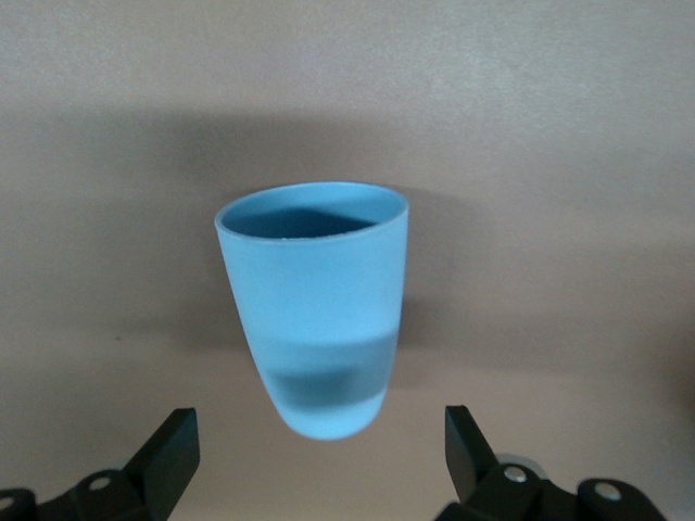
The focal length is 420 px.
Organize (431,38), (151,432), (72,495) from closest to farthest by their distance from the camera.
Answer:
(72,495) < (431,38) < (151,432)

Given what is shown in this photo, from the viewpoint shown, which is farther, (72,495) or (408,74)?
(408,74)

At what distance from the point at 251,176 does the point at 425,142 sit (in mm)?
82

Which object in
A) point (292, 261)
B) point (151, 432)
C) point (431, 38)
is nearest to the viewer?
point (292, 261)

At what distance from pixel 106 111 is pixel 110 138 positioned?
0.01 m

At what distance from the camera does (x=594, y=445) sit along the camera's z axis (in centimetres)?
25.0

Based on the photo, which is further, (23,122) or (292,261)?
(23,122)

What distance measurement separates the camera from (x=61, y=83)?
7.32 inches

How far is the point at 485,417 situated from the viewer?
0.803 feet

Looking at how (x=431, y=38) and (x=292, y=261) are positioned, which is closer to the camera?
(x=292, y=261)

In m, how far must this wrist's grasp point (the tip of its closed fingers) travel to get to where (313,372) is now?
0.02

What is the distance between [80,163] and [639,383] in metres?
0.32

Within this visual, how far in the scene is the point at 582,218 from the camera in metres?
0.20

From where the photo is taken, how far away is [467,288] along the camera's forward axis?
0.709 feet

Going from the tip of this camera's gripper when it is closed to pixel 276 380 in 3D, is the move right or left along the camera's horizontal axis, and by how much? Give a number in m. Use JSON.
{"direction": "left", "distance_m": 0.022}

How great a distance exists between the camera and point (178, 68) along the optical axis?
183 mm

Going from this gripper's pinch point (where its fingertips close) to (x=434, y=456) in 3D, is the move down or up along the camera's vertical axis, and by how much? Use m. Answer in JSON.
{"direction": "down", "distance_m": 0.059}

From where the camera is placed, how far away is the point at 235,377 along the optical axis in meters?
0.24

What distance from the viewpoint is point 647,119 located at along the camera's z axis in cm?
18.5

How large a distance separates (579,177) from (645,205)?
0.04 metres

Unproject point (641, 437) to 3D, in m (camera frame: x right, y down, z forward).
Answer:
(0.173, 0.104, 0.247)

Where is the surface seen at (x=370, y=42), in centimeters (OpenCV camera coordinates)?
(0.9, -9.3, 17.7)

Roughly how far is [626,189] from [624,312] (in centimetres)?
6.6

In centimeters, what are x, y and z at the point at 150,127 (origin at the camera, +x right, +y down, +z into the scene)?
(-9.2, -6.2, 19.2)

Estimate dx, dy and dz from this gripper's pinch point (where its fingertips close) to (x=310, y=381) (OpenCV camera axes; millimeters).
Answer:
(-6, -9, 14)

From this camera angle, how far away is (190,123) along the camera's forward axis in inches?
7.51

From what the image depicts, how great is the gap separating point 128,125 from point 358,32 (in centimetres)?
11.2
